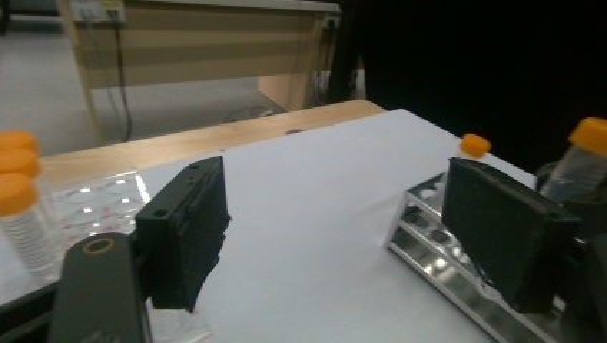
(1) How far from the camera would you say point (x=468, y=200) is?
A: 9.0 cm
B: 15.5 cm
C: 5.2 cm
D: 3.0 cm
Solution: A
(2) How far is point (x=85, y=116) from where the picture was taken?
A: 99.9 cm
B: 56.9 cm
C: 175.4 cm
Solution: C
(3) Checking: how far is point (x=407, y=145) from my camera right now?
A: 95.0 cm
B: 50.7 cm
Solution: B
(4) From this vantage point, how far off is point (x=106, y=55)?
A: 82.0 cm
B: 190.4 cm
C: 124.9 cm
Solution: C
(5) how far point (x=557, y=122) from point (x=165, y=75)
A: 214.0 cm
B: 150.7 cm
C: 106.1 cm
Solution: B
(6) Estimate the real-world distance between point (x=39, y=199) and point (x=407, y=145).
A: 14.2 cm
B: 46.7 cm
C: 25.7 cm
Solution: B
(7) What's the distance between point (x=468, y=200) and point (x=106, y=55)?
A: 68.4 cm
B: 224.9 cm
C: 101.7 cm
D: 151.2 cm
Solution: D
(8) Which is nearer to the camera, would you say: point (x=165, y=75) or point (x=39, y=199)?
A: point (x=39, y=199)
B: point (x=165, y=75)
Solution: A
